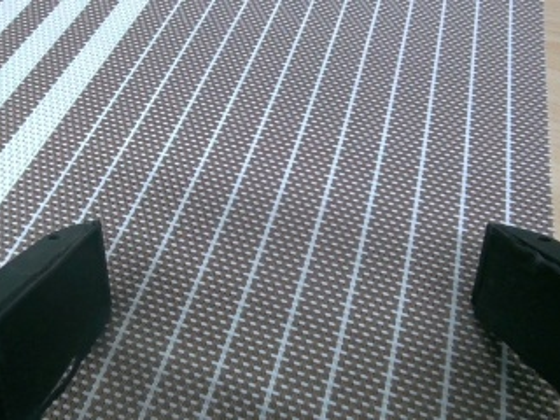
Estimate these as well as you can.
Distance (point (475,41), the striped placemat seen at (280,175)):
10 cm.
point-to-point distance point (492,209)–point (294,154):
6 cm.
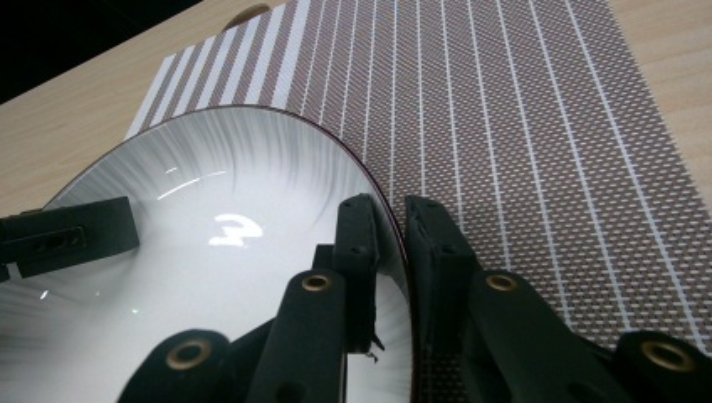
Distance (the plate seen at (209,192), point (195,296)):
5 cm.
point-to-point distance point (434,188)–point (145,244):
13 cm.
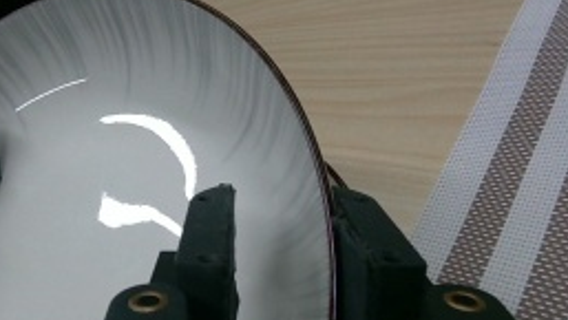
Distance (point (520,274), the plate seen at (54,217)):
15 cm.
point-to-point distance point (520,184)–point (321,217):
10 cm.
